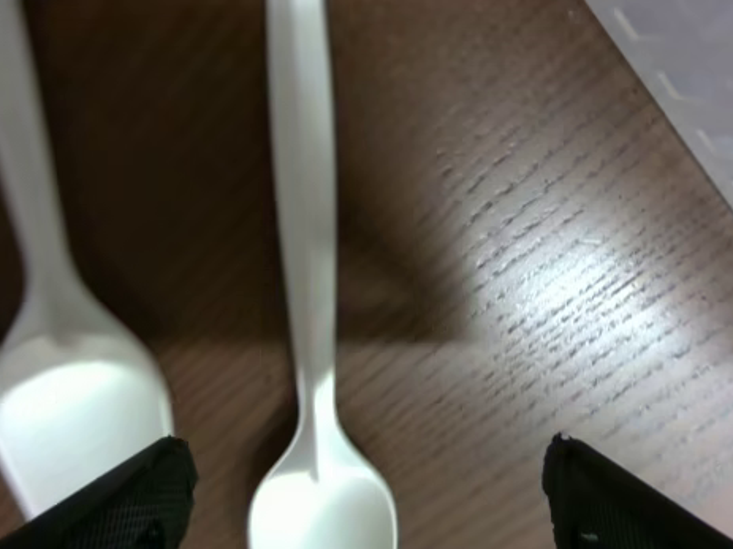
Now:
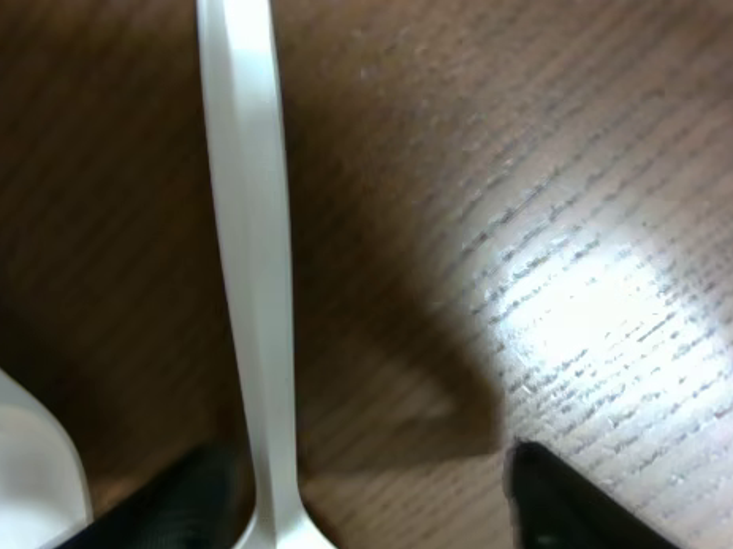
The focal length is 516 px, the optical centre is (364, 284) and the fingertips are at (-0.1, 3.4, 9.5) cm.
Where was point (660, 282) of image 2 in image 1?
[632, 244]
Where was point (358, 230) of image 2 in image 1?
[391, 195]
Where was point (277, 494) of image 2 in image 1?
[317, 414]
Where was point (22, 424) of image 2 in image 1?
[120, 351]
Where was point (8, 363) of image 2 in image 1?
[111, 301]
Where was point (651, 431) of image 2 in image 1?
[623, 368]
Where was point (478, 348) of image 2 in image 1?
[482, 295]
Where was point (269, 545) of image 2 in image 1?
[311, 452]
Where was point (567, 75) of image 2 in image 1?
[560, 74]
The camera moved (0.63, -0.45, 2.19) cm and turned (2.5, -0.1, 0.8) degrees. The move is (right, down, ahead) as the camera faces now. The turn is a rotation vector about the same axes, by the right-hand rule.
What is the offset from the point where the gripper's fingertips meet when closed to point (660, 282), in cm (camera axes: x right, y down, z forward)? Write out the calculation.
Same point in image 1: (632, 244)
Lens distortion: small
With the camera's turn undone = (632, 244) rotated by (-2.5, 0.1, -0.8) degrees = (632, 263)
Parallax in x = 632 − 660 = -28 px
Pixels from centre = 632 − 364 = 268 px
Depth = (focal length × move right − pixels from centre × move ahead) ÷ parallax = (516 × 0.63 − 268 × 2.19) ÷ (-28) = (325.08 − 586.92) ÷ (-28) = -261.84 ÷ (-28) = 9.4 cm
Right of the camera = (x − centre x) × depth ÷ focal length = (660 − 364) × 9.4 ÷ 516 = 5.4 cm
Down from the camera = (y − centre y) × depth ÷ focal length = (282 − 284) × 9.4 ÷ 516 = 0.0 cm
Offset = (right, down, depth) − fingertips = (5.4, 0.0, 9.4) − (-0.1, 3.4, 9.5) = (5.5, -3.4, -0.1) cm
Would the fingertips close on that exact spot? no
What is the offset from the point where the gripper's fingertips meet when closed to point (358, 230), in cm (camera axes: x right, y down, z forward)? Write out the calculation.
Same point in image 1: (391, 195)
Lens distortion: small
With the camera's turn undone = (391, 195) rotated by (-2.5, 0.1, -0.8) degrees = (391, 218)
Parallax in x = 391 − 358 = 33 px
Pixels from centre = 391 − 364 = 27 px
Depth = (focal length × move right − pixels from centre × move ahead) ÷ parallax = (516 × 0.63 − 27 × 2.19) ÷ 33 = (325.08 − 59.13) ÷ 33 = 265.95 ÷ 33 = 8.1 cm
Right of the camera = (x − centre x) × depth ÷ focal length = (358 − 364) × 8.1 ÷ 516 = -0.1 cm
Down from the camera = (y − centre y) × depth ÷ focal length = (230 − 284) × 8.1 ÷ 516 = -0.8 cm
Offset = (right, down, depth) − fingertips = (-0.1, -0.8, 8.1) − (-0.1, 3.4, 9.5) = (0.0, -4.2, -1.4) cm
Would the fingertips close on that exact spot? no
